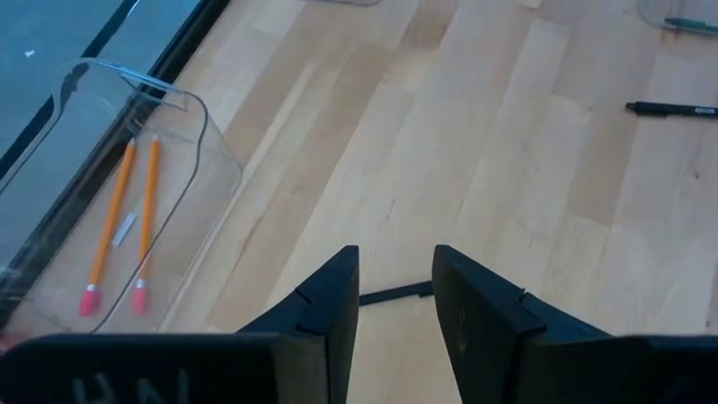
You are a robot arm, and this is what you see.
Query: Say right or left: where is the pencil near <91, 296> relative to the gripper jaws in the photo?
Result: left
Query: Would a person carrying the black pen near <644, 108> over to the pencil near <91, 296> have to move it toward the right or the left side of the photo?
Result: left
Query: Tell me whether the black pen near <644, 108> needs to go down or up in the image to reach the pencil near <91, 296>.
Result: down
